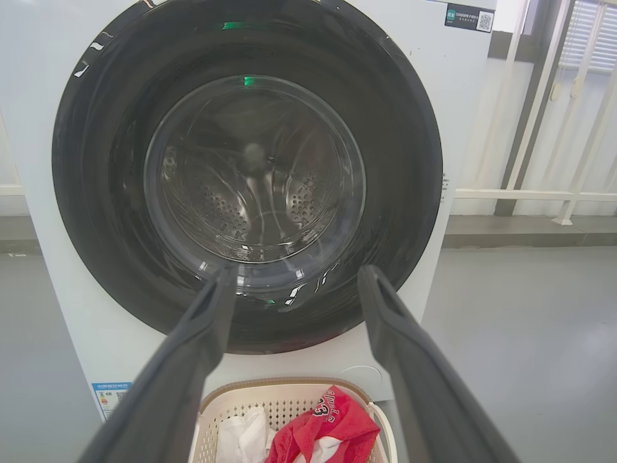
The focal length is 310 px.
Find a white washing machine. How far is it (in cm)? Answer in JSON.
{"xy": [241, 129], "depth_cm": 46.4}
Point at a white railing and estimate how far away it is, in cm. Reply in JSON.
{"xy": [575, 190], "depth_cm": 160.1}
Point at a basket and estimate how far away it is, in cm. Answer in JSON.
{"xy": [286, 396], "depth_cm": 62.8}
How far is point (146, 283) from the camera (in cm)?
51.9
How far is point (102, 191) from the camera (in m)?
0.45
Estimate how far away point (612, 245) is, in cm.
170.5
